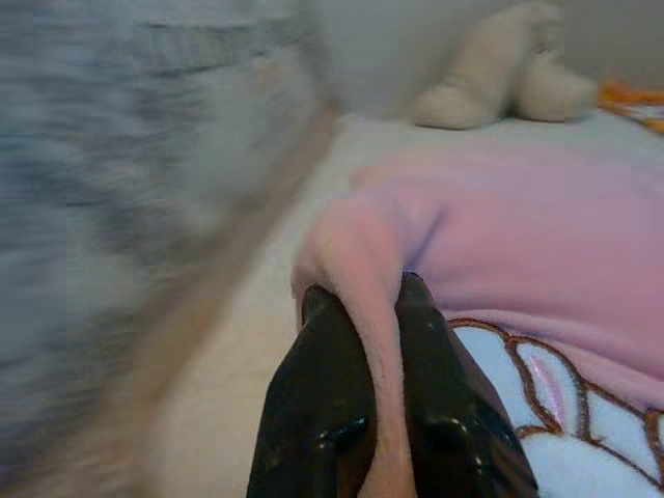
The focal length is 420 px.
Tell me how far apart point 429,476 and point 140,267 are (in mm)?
474

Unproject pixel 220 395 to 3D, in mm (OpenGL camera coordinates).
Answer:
(-113, -144, -421)

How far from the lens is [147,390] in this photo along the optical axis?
16.81 inches

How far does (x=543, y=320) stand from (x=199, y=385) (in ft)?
1.305

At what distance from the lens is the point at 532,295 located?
0.357ft

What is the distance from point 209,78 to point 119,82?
19.1cm

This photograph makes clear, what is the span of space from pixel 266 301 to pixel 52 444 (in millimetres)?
267

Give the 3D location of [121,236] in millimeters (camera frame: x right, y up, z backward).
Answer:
(-225, 15, -448)

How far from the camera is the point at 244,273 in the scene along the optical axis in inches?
24.57

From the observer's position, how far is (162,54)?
1.756 ft

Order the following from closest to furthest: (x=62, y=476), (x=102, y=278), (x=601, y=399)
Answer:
(x=601, y=399) → (x=62, y=476) → (x=102, y=278)

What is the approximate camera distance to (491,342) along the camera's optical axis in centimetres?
10.2

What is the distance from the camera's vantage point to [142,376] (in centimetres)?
43.7

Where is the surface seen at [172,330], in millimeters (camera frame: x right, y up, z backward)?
(-189, -93, -497)

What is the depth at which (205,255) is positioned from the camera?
599mm

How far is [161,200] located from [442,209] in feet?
1.538

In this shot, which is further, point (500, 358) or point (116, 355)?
point (116, 355)

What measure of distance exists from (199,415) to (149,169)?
0.928 feet

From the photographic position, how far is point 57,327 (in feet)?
1.215

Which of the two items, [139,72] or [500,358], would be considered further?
[139,72]

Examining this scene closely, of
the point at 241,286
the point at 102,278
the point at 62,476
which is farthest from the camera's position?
the point at 241,286

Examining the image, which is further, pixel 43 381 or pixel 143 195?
pixel 143 195

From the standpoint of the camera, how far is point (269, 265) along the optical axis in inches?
25.17
